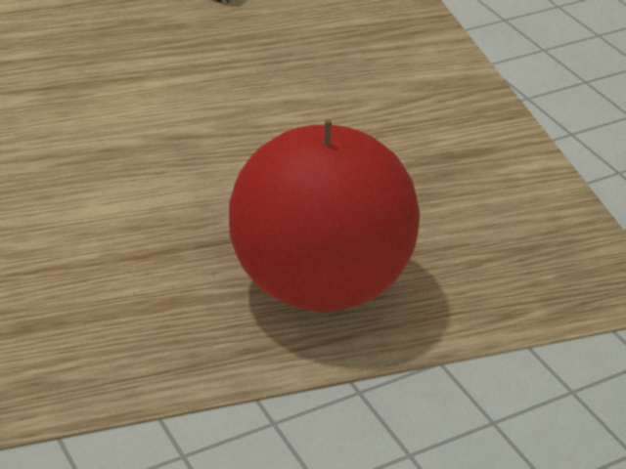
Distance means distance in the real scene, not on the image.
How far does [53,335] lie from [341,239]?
118 millimetres

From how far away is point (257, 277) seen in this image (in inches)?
20.40

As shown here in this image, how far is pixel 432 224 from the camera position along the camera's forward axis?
58.8 cm

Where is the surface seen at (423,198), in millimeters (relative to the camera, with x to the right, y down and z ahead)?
(48, -15, 602)

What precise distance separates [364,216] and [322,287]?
3.1 centimetres

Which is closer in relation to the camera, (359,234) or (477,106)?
(359,234)

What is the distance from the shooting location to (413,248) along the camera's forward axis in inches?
20.65

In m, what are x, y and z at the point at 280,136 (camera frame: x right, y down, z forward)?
(-0.012, -0.037, 0.525)

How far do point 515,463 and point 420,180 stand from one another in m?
0.169

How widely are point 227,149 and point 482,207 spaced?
0.119 m

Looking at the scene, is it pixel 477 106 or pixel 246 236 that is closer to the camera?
pixel 246 236

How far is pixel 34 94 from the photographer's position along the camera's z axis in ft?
2.166

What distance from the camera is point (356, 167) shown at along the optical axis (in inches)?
19.86

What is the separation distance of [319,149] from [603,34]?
0.273 metres

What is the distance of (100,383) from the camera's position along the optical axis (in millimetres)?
505

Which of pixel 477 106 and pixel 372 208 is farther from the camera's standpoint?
pixel 477 106

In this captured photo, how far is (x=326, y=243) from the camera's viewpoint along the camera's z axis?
1.631 feet

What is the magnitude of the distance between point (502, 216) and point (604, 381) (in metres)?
0.104

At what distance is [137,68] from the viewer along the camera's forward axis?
26.84 inches

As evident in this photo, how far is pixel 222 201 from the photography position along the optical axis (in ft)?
1.955

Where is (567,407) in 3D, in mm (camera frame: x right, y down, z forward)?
(92, 63, 503)
